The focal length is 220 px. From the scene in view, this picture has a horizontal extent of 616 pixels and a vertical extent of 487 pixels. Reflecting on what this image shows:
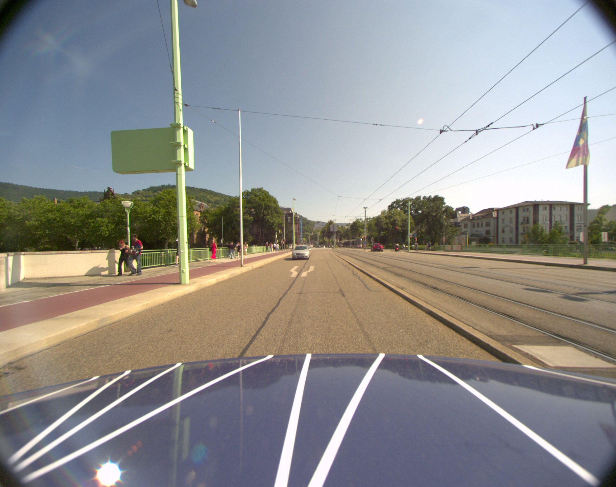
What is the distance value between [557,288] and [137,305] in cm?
1271

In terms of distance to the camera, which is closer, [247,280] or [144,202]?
[247,280]

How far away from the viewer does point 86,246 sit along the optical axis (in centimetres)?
6887

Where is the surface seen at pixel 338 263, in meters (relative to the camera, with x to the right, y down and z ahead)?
(2.38, 1.40, 17.66)

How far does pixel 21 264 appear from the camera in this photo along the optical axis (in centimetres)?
810

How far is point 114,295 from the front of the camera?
21.7ft

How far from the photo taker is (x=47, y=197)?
5169 cm

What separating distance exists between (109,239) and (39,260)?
162ft

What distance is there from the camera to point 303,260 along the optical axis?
21.3 metres

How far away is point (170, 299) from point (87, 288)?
3.83 metres

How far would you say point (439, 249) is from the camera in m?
38.4

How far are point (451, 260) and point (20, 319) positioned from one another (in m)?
23.6

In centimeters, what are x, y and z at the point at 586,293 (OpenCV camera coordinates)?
(811, 140, 632)

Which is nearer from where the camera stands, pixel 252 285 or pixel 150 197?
pixel 252 285

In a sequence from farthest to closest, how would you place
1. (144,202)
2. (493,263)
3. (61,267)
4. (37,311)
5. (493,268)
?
(144,202) > (493,263) > (493,268) > (61,267) > (37,311)

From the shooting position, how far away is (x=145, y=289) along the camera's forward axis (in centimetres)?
737

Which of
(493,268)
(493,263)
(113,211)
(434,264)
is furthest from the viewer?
(113,211)

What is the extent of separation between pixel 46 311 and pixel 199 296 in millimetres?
3290

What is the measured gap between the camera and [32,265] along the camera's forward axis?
8392 millimetres

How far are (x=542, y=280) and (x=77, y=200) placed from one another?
74.2m

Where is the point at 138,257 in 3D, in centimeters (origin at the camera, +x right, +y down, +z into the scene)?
(-754, 51, 957)

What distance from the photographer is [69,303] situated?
5.70 meters

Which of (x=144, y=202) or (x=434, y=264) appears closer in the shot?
(x=434, y=264)
